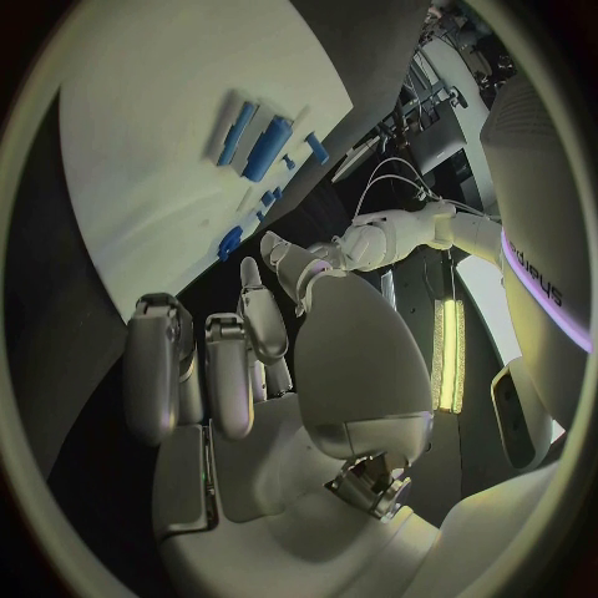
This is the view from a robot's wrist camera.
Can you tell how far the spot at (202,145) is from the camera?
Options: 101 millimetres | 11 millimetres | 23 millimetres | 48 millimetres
101 millimetres
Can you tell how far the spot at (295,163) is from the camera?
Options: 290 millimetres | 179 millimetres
290 millimetres
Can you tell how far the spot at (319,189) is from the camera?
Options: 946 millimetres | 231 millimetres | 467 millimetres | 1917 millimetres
1917 millimetres
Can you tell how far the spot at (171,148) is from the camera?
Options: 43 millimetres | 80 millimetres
80 millimetres
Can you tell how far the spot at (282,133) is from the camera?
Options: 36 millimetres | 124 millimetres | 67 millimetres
124 millimetres
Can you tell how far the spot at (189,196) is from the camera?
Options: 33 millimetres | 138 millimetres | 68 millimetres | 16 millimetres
138 millimetres
